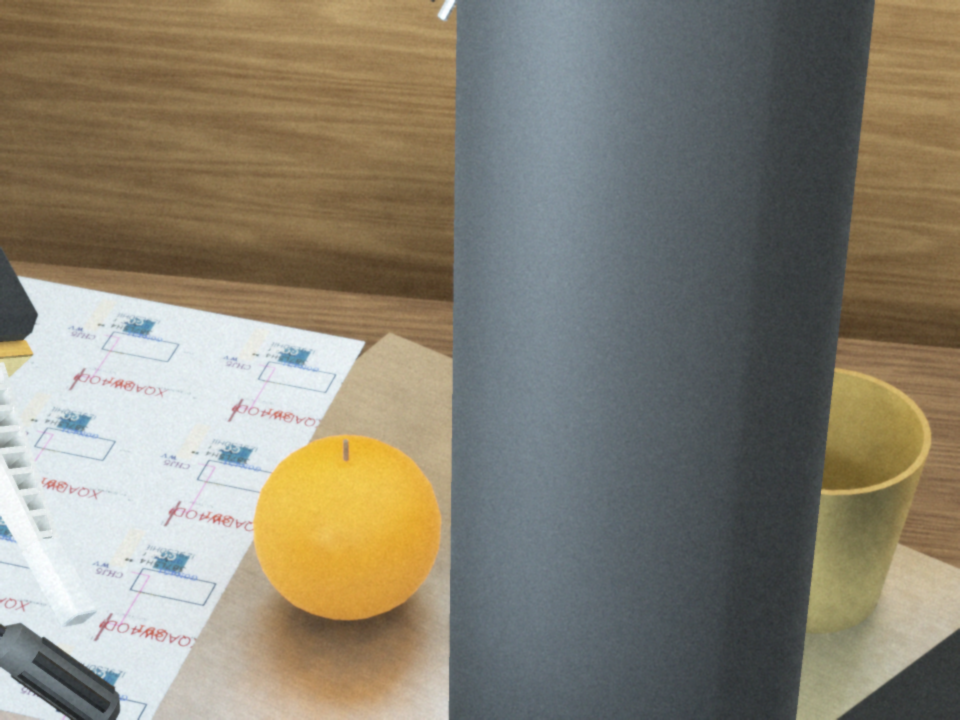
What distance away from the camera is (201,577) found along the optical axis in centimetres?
130.5

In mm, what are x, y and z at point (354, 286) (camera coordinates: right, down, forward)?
(-72, -42, 1689)

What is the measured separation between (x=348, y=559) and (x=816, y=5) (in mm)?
726

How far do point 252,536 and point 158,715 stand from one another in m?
0.122

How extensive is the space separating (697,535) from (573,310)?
0.204 ft

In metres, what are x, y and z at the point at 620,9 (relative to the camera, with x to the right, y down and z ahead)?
(0.025, -0.063, 0.527)

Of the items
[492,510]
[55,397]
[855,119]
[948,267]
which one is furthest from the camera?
[948,267]

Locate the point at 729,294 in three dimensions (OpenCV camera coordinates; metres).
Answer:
(0.048, -0.013, 0.566)

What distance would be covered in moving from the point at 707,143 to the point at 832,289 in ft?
0.205

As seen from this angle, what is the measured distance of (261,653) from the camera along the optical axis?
4.153ft

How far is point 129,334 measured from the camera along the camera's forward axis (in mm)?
1453

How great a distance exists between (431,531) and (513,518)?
2.135ft

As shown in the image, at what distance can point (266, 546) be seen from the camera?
125.4cm

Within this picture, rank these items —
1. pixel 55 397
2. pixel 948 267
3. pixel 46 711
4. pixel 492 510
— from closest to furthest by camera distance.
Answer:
1. pixel 492 510
2. pixel 46 711
3. pixel 55 397
4. pixel 948 267

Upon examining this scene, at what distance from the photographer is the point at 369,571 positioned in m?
1.241

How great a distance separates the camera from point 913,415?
1.266 metres

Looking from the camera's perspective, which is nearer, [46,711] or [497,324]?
[497,324]

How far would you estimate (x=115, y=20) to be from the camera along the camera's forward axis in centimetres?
160.6

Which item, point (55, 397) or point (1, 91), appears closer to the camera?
point (55, 397)

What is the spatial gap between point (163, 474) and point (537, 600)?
30.01 inches

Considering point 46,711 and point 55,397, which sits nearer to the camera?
point 46,711

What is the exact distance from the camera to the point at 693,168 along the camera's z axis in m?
0.546

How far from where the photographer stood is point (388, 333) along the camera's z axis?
1.457 meters
